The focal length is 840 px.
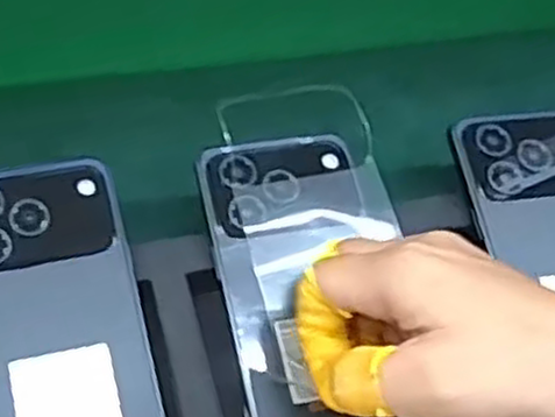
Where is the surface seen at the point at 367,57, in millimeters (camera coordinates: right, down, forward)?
(54, -94, 532)

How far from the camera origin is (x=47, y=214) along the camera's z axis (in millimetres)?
358

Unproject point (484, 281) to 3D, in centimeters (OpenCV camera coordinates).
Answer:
(6.8, 2.4, 29.6)

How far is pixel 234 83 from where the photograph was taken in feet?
1.605

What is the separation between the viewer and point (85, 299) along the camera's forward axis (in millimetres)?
352

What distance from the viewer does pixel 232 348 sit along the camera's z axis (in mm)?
359

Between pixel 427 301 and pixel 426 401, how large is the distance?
0.034 m

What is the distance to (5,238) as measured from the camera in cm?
34.9

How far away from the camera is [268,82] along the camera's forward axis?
49.3 cm

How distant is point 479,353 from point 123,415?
143mm

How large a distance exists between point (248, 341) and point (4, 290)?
0.346ft

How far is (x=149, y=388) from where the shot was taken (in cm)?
34.4

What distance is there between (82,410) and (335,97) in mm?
186

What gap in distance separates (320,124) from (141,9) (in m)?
0.257

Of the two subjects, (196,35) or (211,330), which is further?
(196,35)

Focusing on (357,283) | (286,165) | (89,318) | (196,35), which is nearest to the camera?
(357,283)

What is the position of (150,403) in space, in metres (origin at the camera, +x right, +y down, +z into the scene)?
(-0.052, 0.079, 0.341)

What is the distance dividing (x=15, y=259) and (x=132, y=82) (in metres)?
0.169

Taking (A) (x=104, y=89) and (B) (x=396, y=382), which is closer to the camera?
(B) (x=396, y=382)

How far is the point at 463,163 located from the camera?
422mm

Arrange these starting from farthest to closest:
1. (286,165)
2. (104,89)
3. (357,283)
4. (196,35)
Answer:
(196,35) > (104,89) > (286,165) > (357,283)

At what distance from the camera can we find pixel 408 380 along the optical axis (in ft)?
0.913

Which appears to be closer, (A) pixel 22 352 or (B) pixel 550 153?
(A) pixel 22 352
